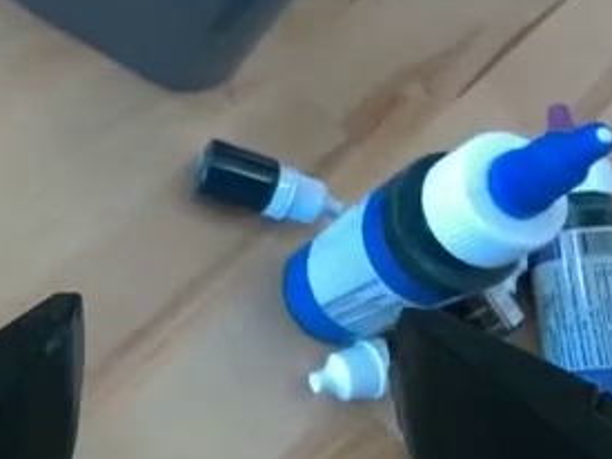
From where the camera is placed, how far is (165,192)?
0.24 metres

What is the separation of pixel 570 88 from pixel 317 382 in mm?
186

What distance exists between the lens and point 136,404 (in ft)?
0.70

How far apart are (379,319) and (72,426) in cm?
12.9

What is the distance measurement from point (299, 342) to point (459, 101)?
0.13m

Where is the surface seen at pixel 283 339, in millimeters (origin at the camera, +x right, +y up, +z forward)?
(-8, -36, 239)

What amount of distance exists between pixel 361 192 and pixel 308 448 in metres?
0.09

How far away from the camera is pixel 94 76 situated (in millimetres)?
241

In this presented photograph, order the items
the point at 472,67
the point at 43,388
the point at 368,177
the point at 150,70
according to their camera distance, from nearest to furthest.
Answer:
1. the point at 43,388
2. the point at 150,70
3. the point at 368,177
4. the point at 472,67

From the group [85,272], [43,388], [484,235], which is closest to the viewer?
[43,388]

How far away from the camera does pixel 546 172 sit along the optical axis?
152mm

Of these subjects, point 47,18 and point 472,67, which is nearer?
point 47,18

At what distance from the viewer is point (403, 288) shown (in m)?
0.19

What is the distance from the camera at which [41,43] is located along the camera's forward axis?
237mm

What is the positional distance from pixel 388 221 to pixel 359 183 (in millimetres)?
90

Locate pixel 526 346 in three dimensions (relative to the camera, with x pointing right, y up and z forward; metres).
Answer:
(0.076, -0.041, 0.275)

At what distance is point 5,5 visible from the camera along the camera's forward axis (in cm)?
23.6

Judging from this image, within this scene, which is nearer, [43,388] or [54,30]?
[43,388]

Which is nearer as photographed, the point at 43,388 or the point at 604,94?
the point at 43,388

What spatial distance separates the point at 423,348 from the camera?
9.9cm

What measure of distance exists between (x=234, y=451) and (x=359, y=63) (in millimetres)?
157

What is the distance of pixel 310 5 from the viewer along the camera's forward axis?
0.955 ft

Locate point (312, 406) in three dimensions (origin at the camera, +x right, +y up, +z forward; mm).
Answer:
(1, -56, 235)
